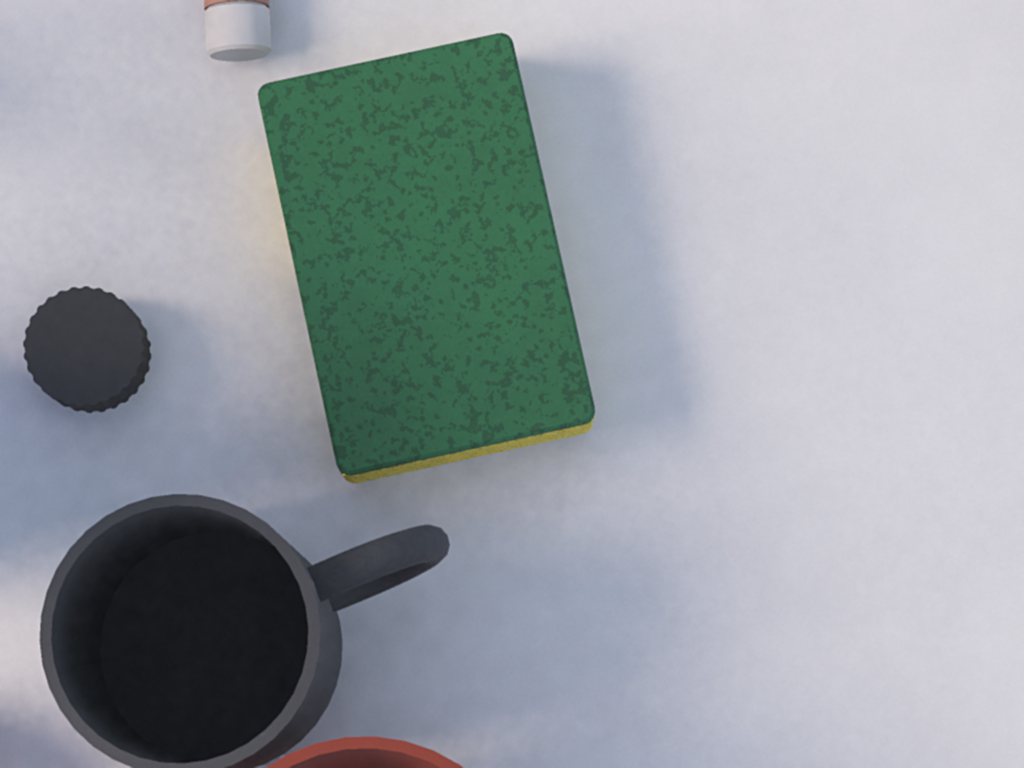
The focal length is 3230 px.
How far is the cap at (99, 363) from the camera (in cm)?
90.4
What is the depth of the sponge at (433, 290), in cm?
90.0
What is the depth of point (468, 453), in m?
0.902
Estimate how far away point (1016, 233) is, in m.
0.927
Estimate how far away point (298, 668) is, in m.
0.909
